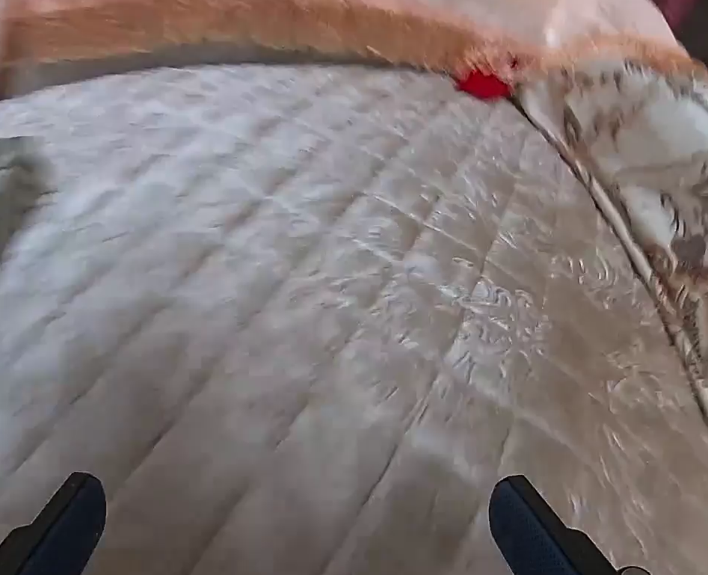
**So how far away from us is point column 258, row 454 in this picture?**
About 133 millimetres from the camera.

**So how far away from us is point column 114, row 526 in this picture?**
About 107 millimetres from the camera.

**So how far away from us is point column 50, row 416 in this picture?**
About 125 millimetres from the camera.

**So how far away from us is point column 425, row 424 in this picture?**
About 151 millimetres from the camera.

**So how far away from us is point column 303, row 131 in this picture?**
About 263 millimetres from the camera.

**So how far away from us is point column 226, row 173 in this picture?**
About 223 millimetres from the camera.

